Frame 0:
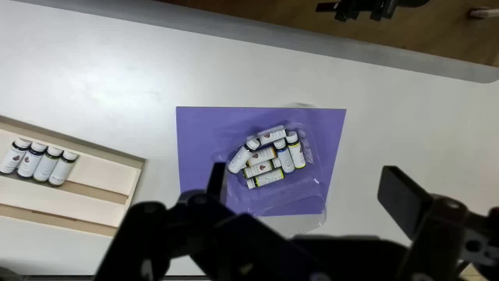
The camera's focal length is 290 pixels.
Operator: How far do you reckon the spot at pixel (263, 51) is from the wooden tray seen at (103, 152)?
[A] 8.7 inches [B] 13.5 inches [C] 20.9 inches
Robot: B
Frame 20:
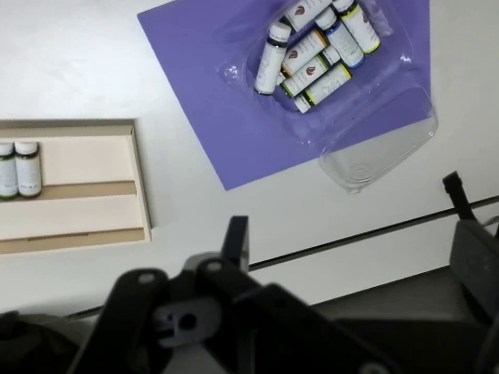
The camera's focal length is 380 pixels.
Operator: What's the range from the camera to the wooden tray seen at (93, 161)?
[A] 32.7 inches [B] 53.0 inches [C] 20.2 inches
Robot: C
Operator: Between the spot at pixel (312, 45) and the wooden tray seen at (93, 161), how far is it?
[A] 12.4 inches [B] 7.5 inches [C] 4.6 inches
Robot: A
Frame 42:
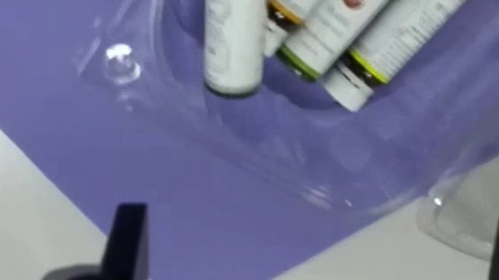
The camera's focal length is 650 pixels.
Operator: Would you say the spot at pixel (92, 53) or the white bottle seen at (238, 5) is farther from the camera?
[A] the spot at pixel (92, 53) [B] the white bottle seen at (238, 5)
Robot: A
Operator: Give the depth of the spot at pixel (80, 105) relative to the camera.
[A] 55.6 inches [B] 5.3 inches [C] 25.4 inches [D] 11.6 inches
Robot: D
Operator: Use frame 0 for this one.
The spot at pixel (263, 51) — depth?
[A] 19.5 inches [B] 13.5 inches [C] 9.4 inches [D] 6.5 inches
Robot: A
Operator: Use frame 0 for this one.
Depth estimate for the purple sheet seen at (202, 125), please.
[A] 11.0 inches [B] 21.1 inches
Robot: B
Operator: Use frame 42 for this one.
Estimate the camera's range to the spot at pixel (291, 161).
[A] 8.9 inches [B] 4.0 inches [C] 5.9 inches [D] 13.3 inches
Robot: D
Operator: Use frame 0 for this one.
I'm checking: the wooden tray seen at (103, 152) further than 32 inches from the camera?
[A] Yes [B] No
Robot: B
